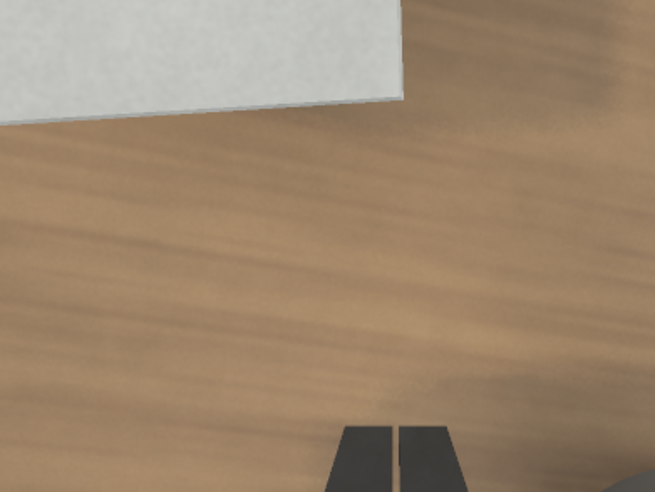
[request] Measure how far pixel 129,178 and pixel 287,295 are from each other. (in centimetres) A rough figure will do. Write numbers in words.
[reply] Three centimetres
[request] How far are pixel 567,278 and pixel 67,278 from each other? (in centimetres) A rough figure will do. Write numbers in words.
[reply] Eight centimetres
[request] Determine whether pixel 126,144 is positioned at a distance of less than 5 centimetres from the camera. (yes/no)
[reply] No
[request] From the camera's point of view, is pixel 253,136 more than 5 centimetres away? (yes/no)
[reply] Yes
